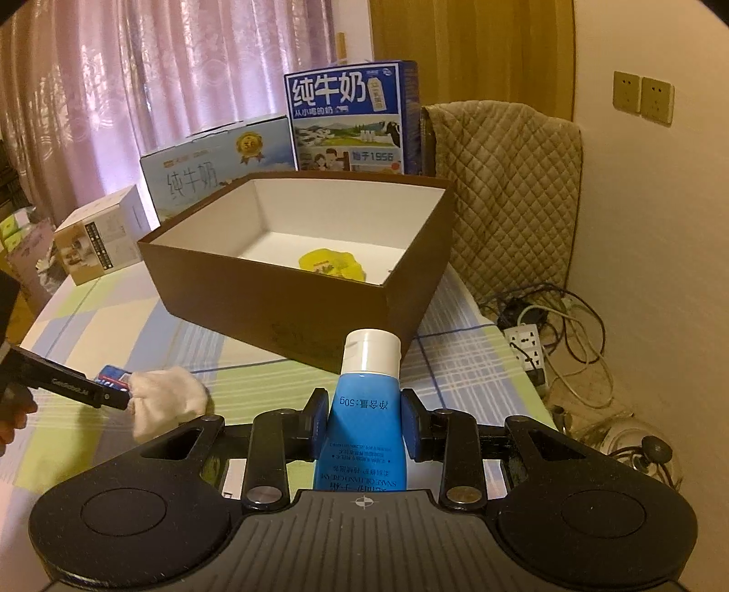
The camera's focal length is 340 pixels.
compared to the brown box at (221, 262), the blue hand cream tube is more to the right in this shot.
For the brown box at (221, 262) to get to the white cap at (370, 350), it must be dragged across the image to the right.
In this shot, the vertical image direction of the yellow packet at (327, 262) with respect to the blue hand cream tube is up.
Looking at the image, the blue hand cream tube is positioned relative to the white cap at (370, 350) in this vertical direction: down.
